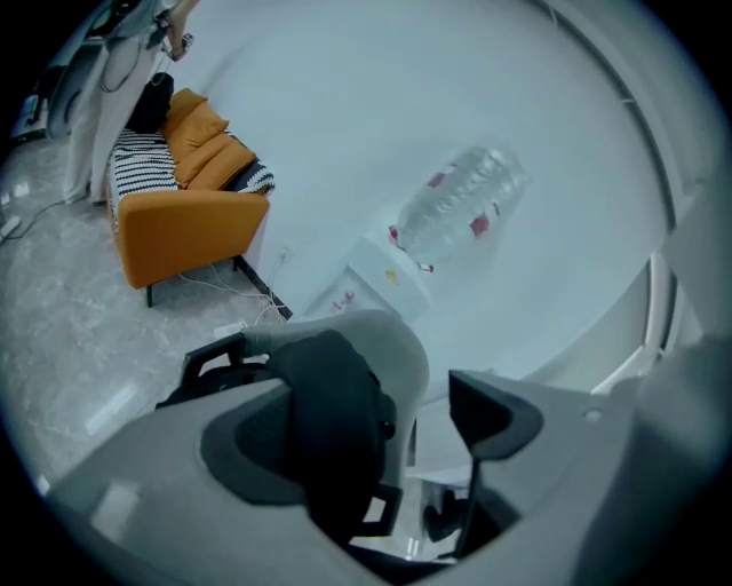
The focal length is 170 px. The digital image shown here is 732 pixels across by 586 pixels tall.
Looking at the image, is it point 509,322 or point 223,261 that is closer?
point 509,322

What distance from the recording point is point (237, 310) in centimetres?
91.3

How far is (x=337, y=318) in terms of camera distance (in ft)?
1.415

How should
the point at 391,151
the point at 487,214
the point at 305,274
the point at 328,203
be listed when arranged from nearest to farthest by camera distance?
the point at 487,214 → the point at 391,151 → the point at 328,203 → the point at 305,274

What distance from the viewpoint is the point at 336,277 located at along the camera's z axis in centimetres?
56.1

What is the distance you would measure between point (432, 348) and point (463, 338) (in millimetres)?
189

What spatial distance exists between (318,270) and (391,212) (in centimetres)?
49.4

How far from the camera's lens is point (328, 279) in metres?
0.573

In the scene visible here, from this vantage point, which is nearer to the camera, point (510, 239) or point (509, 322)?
point (510, 239)

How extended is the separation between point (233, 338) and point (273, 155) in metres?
0.988

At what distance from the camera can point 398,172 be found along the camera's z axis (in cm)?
66.2

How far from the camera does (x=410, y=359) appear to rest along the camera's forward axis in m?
0.447

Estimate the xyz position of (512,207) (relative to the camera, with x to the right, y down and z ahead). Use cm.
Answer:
(47.7, -28.1, 44.6)

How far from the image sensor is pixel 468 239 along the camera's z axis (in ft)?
1.629

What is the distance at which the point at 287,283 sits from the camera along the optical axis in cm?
101.5

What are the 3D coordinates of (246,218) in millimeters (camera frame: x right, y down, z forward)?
(-659, -393, 765)

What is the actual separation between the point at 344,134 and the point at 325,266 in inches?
26.23

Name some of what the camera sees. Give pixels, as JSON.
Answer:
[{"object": "bag", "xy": [332, 418]}, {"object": "water dispenser", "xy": [383, 280]}]
